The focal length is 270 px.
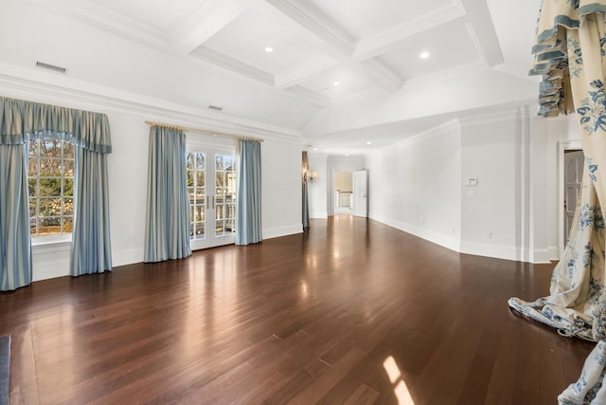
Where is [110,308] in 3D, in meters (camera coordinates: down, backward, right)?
(1.18, -2.99, -2.15)

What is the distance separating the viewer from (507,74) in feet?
14.4

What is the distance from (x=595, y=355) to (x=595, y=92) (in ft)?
4.08

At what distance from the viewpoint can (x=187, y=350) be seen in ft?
7.31

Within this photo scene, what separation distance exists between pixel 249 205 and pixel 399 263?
11.8ft

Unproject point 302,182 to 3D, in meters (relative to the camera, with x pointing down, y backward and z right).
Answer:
(-0.64, -8.62, -0.02)

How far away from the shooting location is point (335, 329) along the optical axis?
101 inches

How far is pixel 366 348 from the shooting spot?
88.5 inches

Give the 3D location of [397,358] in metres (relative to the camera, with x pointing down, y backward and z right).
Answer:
(1.23, -2.10, 0.74)

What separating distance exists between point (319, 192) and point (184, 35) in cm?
854

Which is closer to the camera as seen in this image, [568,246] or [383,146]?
[568,246]

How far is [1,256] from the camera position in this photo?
3.47m

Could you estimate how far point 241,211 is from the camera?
6.40m

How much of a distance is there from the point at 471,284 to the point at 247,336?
3.16m

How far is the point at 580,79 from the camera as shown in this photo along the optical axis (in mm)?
1087

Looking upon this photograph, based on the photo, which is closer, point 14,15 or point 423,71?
point 14,15

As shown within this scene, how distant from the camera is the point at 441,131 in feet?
20.6

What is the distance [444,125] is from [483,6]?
3354 mm

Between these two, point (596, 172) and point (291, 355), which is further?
point (291, 355)

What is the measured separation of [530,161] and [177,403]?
20.5ft

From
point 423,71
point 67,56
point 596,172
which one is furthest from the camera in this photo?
point 423,71

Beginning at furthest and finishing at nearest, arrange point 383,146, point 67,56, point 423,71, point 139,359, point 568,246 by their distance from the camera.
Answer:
1. point 383,146
2. point 423,71
3. point 67,56
4. point 568,246
5. point 139,359

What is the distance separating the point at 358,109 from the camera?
6.36 m
